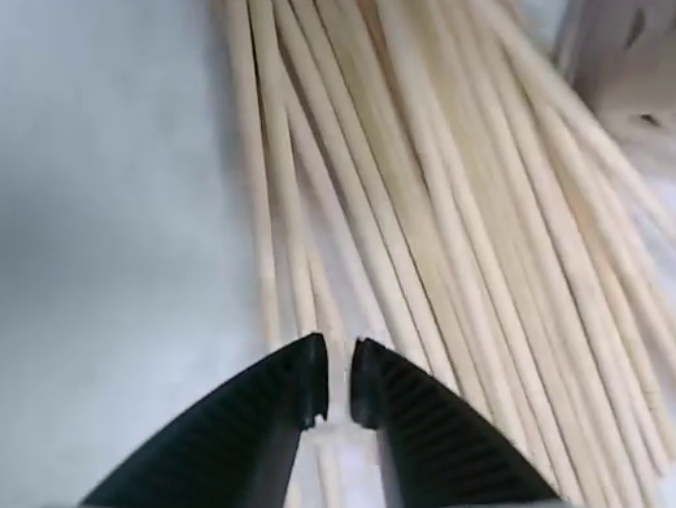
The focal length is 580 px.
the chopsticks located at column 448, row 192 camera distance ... 164 mm
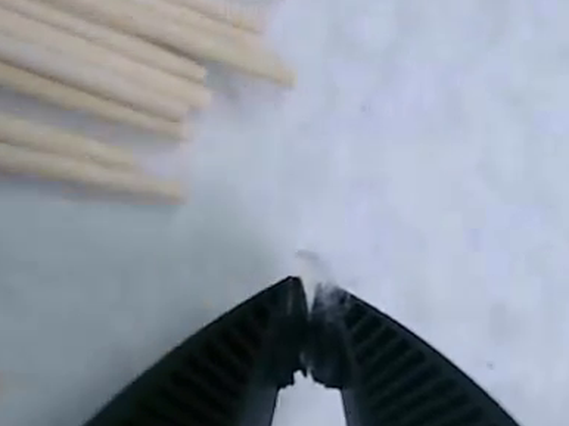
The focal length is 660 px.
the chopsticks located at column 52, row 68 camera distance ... 142 mm
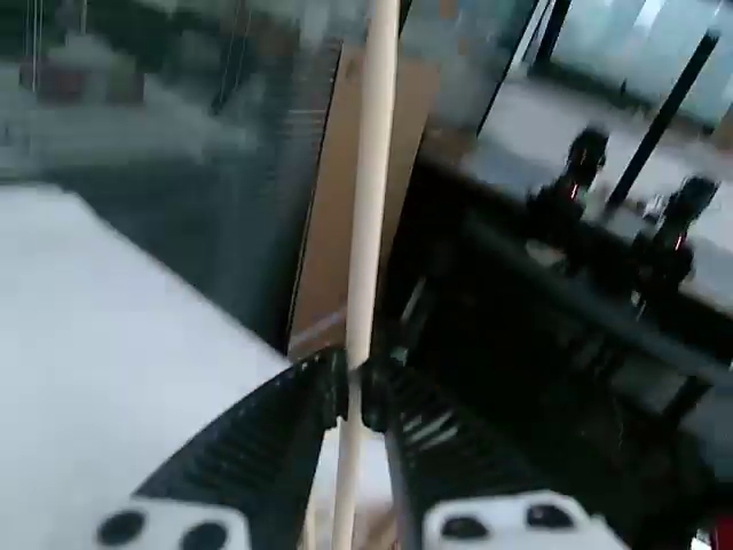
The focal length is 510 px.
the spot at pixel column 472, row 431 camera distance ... 99 mm
